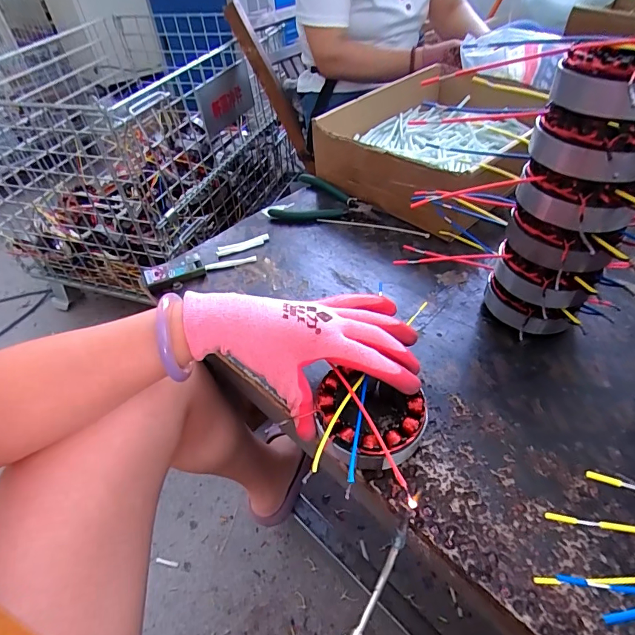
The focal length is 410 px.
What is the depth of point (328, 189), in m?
0.56
